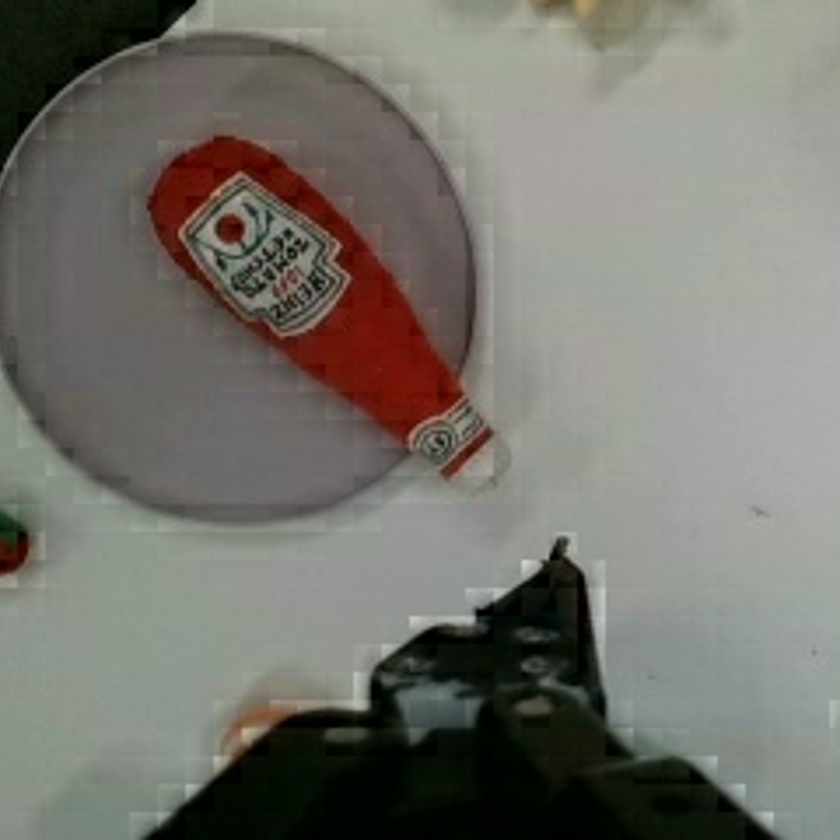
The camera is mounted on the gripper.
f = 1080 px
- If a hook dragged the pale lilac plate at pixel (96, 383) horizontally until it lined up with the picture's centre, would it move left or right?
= right
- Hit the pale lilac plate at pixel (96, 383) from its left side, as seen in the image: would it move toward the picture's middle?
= yes
